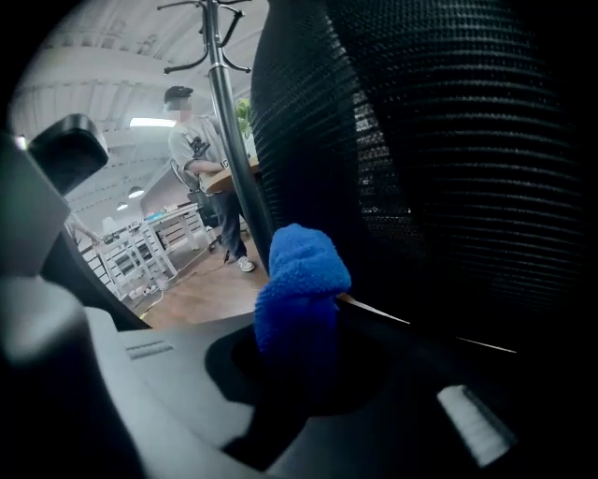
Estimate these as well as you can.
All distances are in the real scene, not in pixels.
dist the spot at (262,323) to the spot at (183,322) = 1.19 meters
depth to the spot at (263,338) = 0.06 meters
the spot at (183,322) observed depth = 0.73 meters
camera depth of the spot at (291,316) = 0.06 meters
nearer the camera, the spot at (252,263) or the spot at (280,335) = The spot at (280,335)
